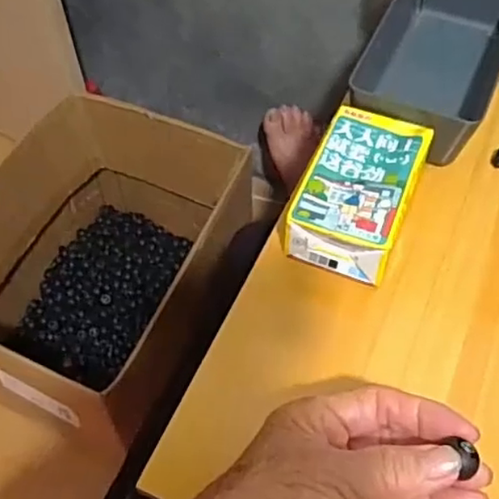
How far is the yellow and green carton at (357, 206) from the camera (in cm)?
40.3
